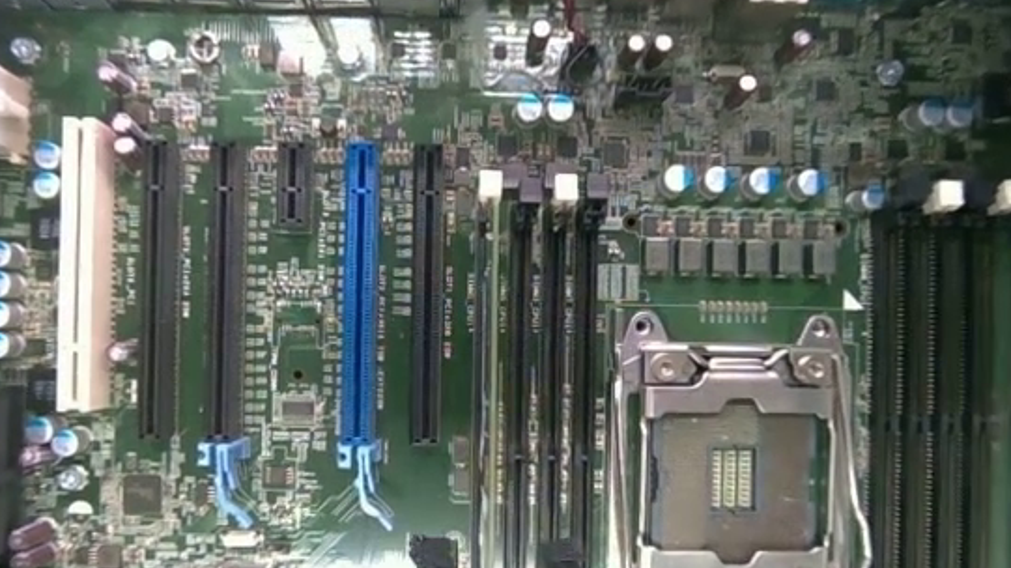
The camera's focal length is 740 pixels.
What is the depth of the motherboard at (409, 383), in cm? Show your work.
True span ≈ 30.3 cm
Edge pixels: (28, 395), (1003, 365)
Apparent span = √((1003 - 28)² + (395 - 365)²) = 975 px
Distance from the camera = focal length × true span / apparent span = 740 × 30.3 / 975 = 23.0 cm
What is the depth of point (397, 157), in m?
0.228
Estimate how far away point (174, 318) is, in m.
0.225
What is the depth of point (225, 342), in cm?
22.2
